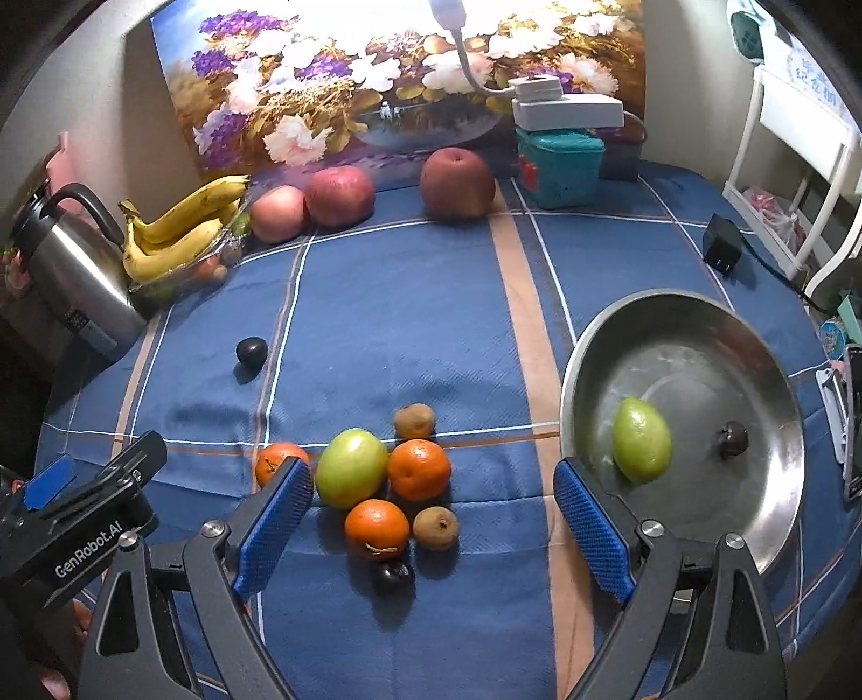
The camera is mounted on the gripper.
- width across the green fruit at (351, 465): 3.8 cm
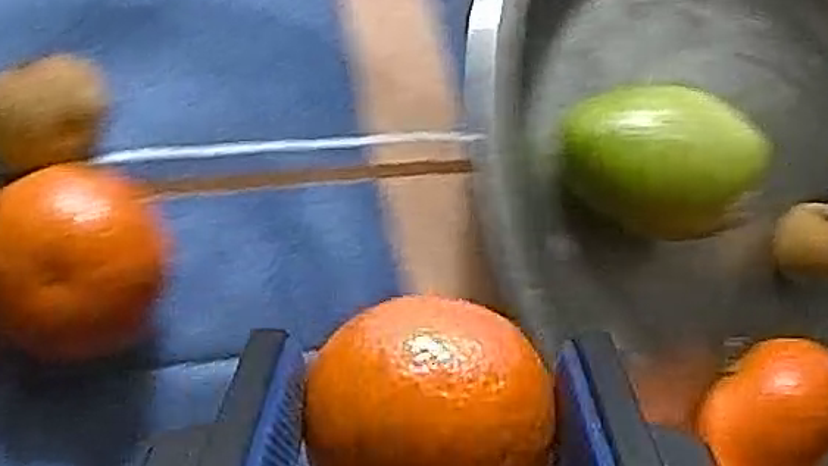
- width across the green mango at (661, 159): 4.8 cm
